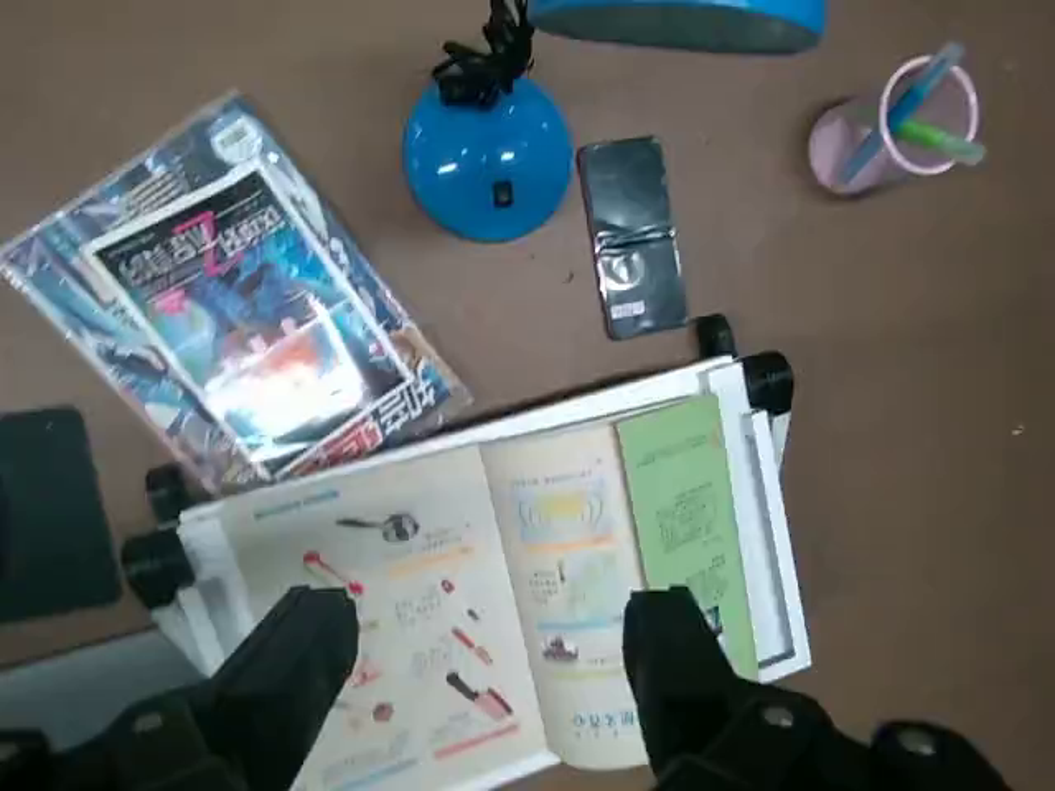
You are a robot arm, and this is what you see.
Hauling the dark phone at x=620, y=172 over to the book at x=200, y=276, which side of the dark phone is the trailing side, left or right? right
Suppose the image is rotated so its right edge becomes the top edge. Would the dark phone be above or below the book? above
